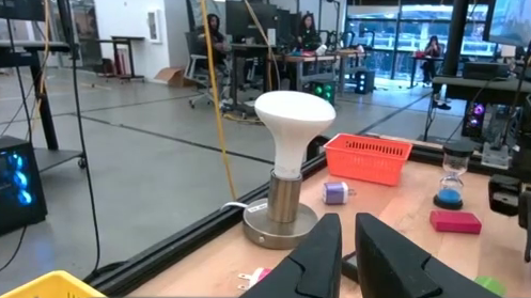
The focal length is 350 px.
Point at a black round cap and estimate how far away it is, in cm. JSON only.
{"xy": [458, 149], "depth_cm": 52.3}
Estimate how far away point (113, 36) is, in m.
5.59
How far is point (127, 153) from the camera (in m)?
2.98
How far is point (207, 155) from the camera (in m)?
3.02
